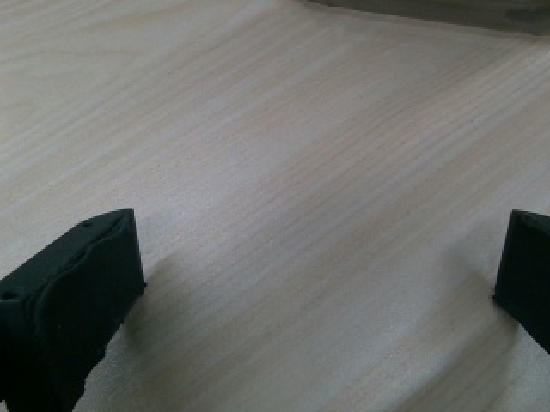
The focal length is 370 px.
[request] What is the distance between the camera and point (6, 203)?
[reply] 11.6 cm
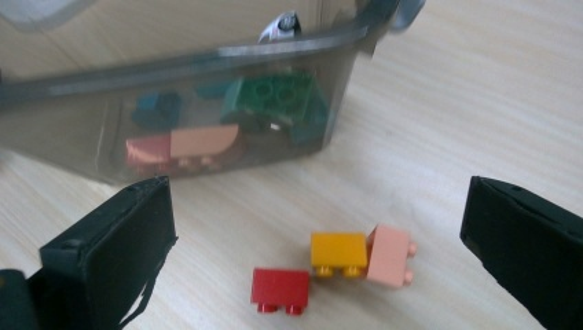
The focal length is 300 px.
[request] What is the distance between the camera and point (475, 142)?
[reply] 22.7 cm
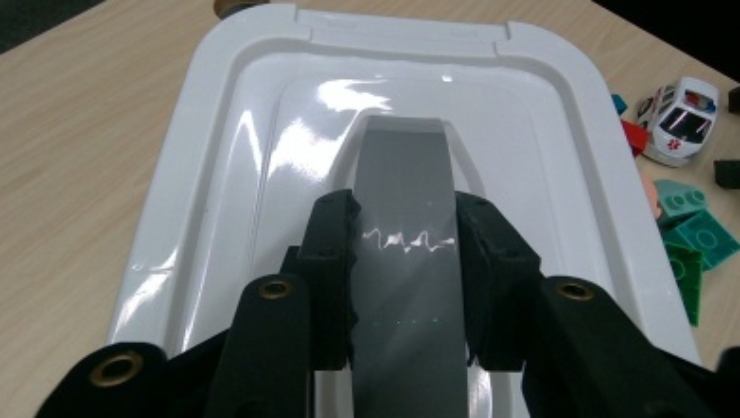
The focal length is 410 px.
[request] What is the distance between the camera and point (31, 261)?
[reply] 25.0 cm
